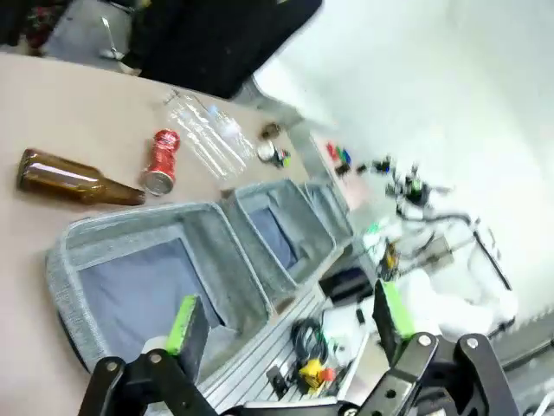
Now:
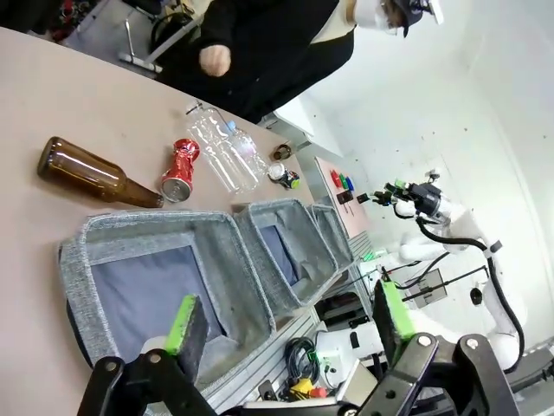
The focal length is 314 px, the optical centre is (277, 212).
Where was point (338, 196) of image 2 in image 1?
[336, 169]
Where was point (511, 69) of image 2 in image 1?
[499, 30]
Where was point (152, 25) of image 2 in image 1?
[130, 18]
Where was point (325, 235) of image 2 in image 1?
[322, 212]
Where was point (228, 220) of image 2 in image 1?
[214, 208]
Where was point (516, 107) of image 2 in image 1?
[507, 67]
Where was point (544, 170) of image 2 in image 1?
[541, 129]
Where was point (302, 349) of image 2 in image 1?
[309, 329]
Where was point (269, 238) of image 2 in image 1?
[263, 221]
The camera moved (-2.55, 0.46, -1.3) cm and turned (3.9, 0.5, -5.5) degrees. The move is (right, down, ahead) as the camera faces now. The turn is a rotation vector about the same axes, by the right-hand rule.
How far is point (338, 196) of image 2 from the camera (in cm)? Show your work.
Same point in image 1: (336, 169)
Lens distortion: small
With the camera's turn undone = (336, 169) rotated by (-3.9, -0.5, 5.5) degrees = (336, 196)
Disparity in x = 336 − 338 = -2 px, too small to triangulate
Depth by eye ≈ 219.8 cm
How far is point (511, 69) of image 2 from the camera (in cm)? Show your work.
Same point in image 1: (499, 30)
Lens distortion: too large to triangulate
Depth by eye ≈ 199.5 cm
